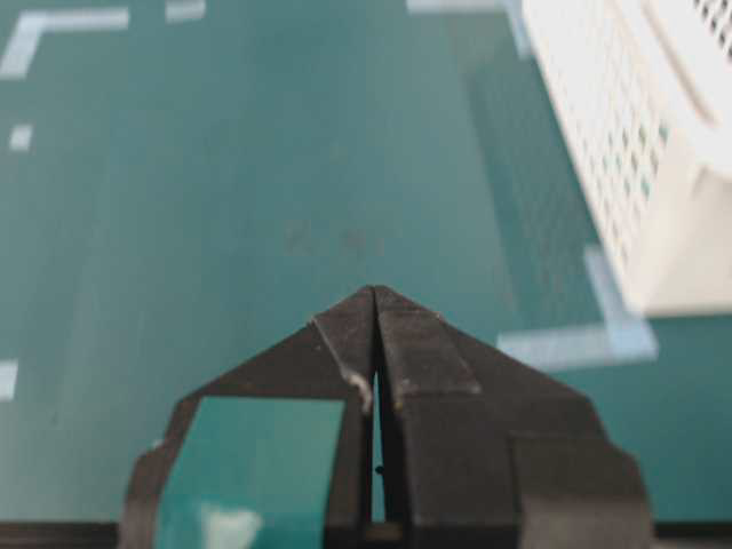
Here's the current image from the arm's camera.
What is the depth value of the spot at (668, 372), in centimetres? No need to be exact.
34 cm.
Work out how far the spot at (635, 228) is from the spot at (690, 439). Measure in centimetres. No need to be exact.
10 cm.
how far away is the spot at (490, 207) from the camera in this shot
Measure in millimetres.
402 mm.
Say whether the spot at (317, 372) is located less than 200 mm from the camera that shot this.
Yep.
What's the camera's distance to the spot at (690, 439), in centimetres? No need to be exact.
32 cm.
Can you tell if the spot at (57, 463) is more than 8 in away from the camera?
Yep.
